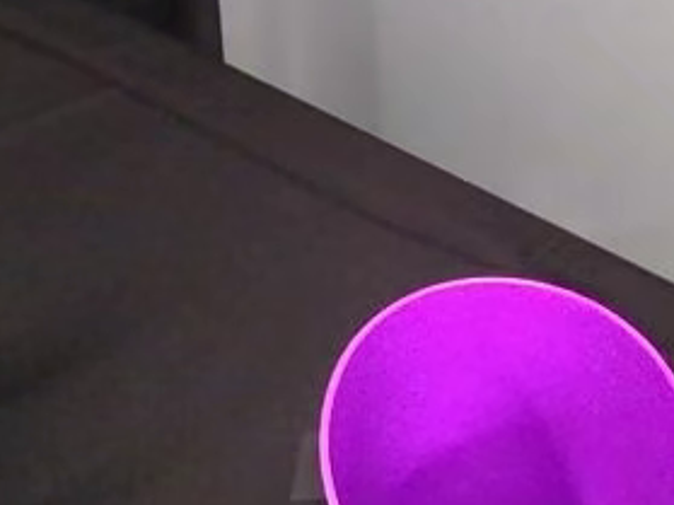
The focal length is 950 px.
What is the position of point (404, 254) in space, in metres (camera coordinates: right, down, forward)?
(0.031, 0.001, 0.428)

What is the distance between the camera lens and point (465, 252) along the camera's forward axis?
428 millimetres

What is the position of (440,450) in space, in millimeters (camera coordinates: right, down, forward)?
(20, 37, 185)

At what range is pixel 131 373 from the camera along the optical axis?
1.254 ft

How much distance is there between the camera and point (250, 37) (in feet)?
3.245

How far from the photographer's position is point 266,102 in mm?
527

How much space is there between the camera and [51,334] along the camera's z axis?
15.66 inches

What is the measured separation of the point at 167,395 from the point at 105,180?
145 mm

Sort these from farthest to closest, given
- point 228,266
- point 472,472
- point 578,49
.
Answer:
point 578,49, point 228,266, point 472,472

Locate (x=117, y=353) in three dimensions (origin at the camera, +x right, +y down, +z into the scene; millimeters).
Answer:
(-85, 39, 390)

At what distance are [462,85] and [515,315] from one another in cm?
66.1

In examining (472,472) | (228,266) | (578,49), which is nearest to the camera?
(472,472)

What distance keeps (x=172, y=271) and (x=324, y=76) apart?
54.1 cm

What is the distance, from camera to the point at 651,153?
2.292 ft

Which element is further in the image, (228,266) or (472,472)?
(228,266)

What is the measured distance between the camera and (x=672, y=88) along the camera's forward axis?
0.656 meters

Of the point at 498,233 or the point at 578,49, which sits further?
the point at 578,49

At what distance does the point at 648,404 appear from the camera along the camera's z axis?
15.7 centimetres

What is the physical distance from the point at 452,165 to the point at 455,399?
0.697 meters

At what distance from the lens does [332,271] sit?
16.62 inches

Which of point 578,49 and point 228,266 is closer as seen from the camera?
point 228,266

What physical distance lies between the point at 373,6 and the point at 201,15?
156mm

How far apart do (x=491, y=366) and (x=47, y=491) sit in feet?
0.717
